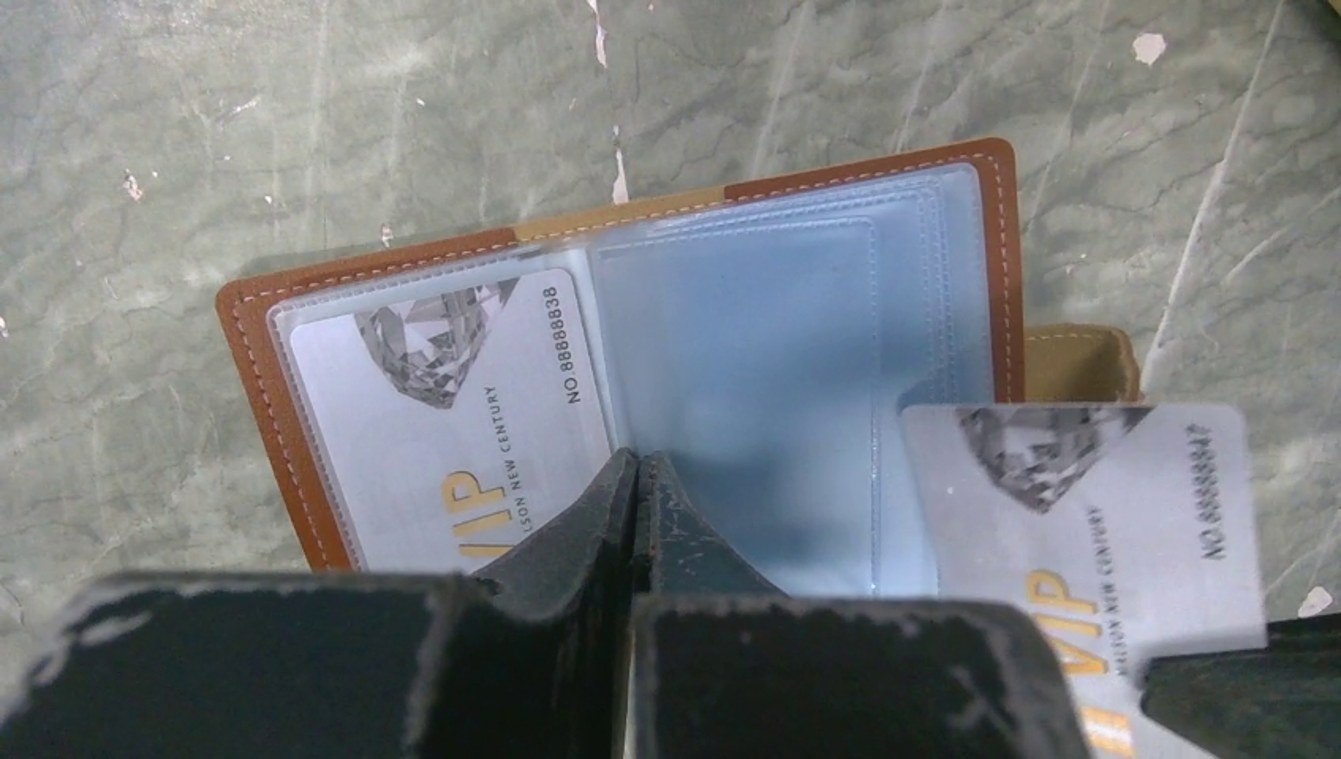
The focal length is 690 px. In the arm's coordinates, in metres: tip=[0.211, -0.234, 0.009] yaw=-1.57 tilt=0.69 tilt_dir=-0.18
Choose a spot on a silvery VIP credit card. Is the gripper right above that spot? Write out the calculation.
Silvery VIP credit card: at (445, 380)
Where the gripper would land: (638, 455)
Offset right in the picture: about -0.039 m
Offset up in the picture: about 0.020 m
Picture right, in the arm's axes = (cos(yaw), sin(yaw)) = (cos(-1.57), sin(-1.57)) = (0.001, -1.000)
Picture up, in the arm's axes = (-sin(yaw), cos(yaw)) = (1.000, 0.001)
Move = offset right * picture right + offset up * picture up = -0.039 * (0.001, -1.000) + 0.020 * (1.000, 0.001) = (0.020, 0.039) m
New position = tip + move = (0.211, -0.234) + (0.020, 0.039) = (0.231, -0.195) m
Distance to move = sqrt(0.020^2 + 0.039^2) = 0.044 m
Lined up (within 0.02 m)? 0.044 >= 0.02, so no
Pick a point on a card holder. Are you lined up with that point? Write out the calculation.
Card holder: at (780, 309)
Where the gripper would land: (638, 455)
Offset right in the picture: about 0.028 m
Offset up in the picture: about 0.034 m
Picture right, in the arm's axes = (cos(yaw), sin(yaw)) = (cos(-1.57), sin(-1.57)) = (0.001, -1.000)
Picture up, in the arm's axes = (-sin(yaw), cos(yaw)) = (1.000, 0.001)
Move = offset right * picture right + offset up * picture up = 0.028 * (0.001, -1.000) + 0.034 * (1.000, 0.001) = (0.034, -0.028) m
New position = tip + move = (0.211, -0.234) + (0.034, -0.028) = (0.245, -0.262) m
Distance to move = sqrt(0.034^2 + (-0.028)^2) = 0.044 m
Lined up (within 0.02 m)? 0.044 >= 0.02, so no
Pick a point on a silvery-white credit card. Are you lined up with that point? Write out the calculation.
Silvery-white credit card: at (1087, 498)
Where the gripper would land: (638, 455)
Offset right in the picture: about 0.074 m
Offset up in the picture: about 0.004 m
Picture right, in the arm's axes = (cos(yaw), sin(yaw)) = (cos(-1.57), sin(-1.57)) = (0.001, -1.000)
Picture up, in the arm's axes = (-sin(yaw), cos(yaw)) = (1.000, 0.001)
Move = offset right * picture right + offset up * picture up = 0.074 * (0.001, -1.000) + 0.004 * (1.000, 0.001) = (0.004, -0.074) m
New position = tip + move = (0.211, -0.234) + (0.004, -0.074) = (0.215, -0.308) m
Distance to move = sqrt(0.004^2 + (-0.074)^2) = 0.074 m
Lined up (within 0.02 m)? 0.074 >= 0.02, so no
